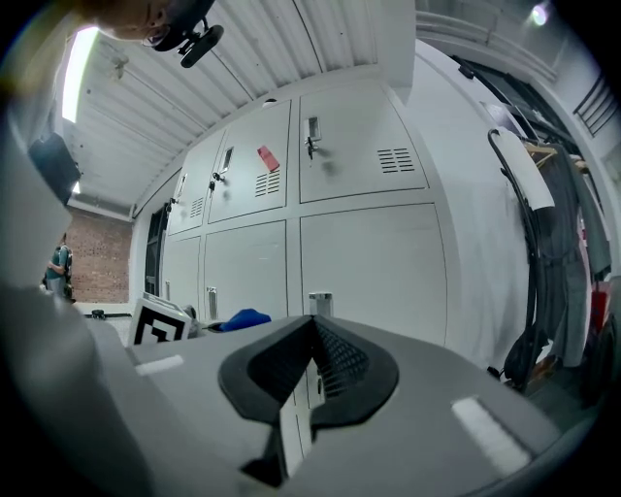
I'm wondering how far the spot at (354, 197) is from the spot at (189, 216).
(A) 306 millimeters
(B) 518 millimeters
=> (B)
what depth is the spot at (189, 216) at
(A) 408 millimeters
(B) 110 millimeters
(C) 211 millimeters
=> (A)
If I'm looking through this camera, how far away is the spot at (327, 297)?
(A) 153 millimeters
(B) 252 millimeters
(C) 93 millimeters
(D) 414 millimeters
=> (B)
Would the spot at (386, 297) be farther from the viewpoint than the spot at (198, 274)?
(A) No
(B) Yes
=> (A)
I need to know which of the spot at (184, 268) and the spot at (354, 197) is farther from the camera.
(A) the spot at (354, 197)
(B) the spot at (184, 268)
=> (B)
